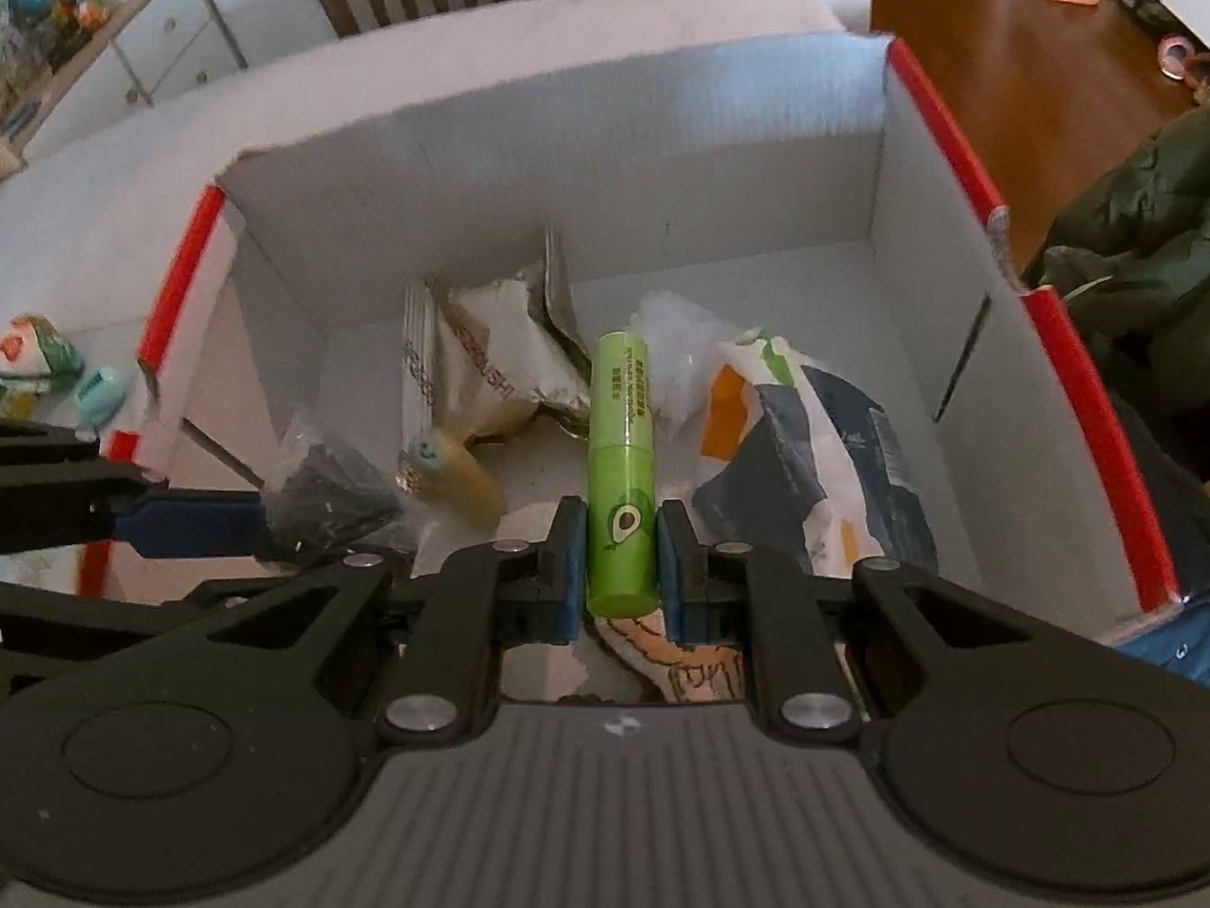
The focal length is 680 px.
Can you estimate how wide the green tube actually is, in millimeters? Just the number. 14
